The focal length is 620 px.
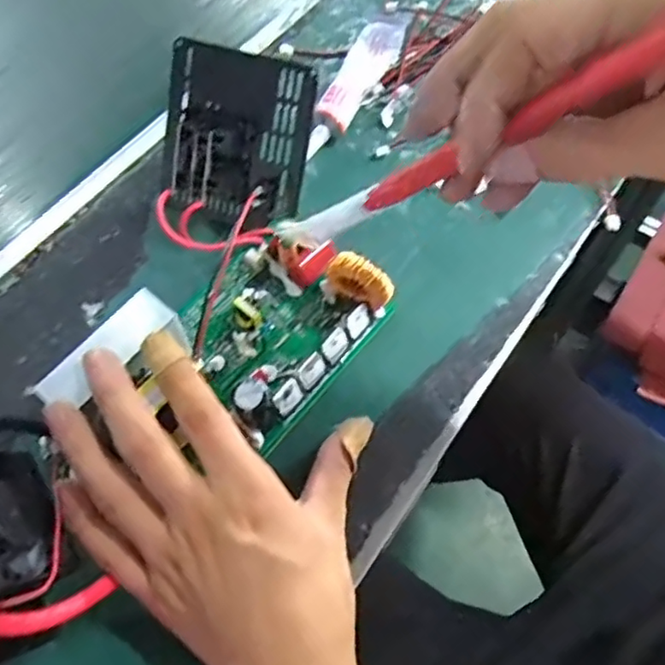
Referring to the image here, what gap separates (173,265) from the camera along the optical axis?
1.263 feet

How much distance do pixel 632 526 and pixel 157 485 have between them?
384mm

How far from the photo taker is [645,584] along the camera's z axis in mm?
453

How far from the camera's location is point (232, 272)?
369 millimetres

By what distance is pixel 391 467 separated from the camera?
32.8cm

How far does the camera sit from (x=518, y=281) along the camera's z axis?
0.380 m

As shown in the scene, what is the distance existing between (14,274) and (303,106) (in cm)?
20.2

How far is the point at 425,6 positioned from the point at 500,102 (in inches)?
13.58

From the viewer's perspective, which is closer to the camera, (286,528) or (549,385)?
(286,528)

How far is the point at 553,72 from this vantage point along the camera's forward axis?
0.193m

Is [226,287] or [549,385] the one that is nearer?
[226,287]

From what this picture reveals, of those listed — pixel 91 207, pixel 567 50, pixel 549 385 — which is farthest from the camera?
pixel 549 385

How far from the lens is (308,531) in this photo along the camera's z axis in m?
0.271

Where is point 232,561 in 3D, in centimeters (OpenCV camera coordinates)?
(-4.1, 9.5, 25.7)

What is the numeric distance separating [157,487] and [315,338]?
12.7cm

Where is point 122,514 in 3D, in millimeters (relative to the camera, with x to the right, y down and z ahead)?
(-91, 78, 268)

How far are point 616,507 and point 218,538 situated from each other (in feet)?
1.186

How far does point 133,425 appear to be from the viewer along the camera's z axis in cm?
26.4

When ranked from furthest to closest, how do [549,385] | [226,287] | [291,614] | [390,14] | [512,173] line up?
1. [549,385]
2. [390,14]
3. [226,287]
4. [291,614]
5. [512,173]

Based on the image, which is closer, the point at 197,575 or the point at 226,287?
the point at 197,575

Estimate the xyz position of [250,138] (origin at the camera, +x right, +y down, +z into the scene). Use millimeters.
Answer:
(-49, -116, 372)

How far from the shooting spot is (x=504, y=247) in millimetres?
388

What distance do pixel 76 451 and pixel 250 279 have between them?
14.4 cm
